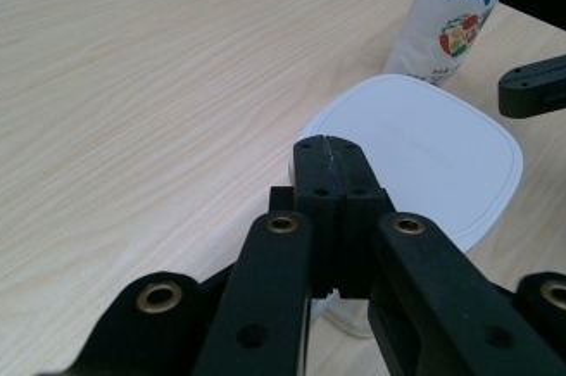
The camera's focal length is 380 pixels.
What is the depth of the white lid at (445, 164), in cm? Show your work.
Actual size: about 6.8 cm
Opposite edges: (346, 93), (503, 206)
Size in the image = sqrt((503 - 346)^2 + (206 - 93)^2) = 193 px
Depth = focal length * actual size / size in the image = 380 * 6.8 / 193 = 13.4 cm
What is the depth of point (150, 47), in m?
0.35
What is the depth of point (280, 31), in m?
0.39
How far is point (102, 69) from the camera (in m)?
0.33
